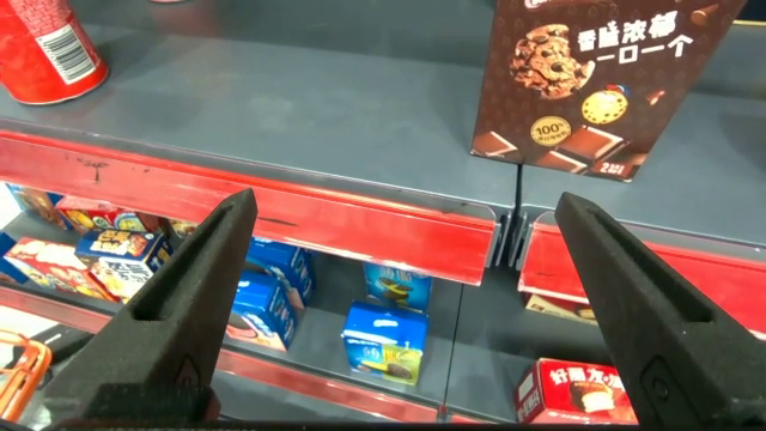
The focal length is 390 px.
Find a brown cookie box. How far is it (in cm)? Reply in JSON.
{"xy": [594, 83], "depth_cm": 18.0}
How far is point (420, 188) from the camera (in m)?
0.22
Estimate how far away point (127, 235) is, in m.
0.55
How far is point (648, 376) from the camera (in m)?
0.08
